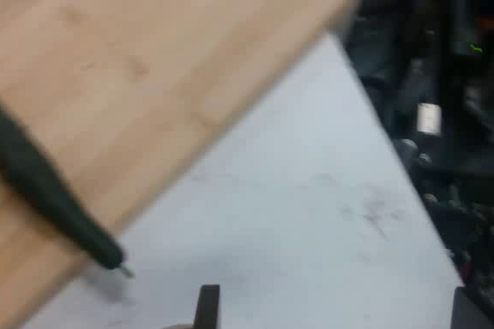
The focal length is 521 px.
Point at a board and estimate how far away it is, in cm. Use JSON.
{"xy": [142, 94], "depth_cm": 40.1}
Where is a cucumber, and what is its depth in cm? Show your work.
Pixel: (31, 176)
Opposite edges: (20, 198), (54, 169)
Size in the image = sqrt((54 - 20)^2 + (198 - 169)^2) = 45 px
True size: about 3.2 cm
Depth = focal length * true size / size in the image = 521 * 3.2 / 45 = 37.0 cm
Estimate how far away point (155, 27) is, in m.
0.418
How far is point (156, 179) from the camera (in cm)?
38.9
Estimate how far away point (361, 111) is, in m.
0.415
